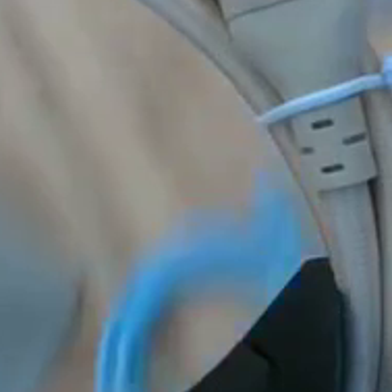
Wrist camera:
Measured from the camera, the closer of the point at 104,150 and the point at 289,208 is the point at 289,208.
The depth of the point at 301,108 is three inches.
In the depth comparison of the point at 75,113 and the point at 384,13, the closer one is the point at 384,13.
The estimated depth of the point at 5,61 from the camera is nineteen inches.
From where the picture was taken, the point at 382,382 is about four inches away.
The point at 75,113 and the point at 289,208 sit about seven inches from each other.
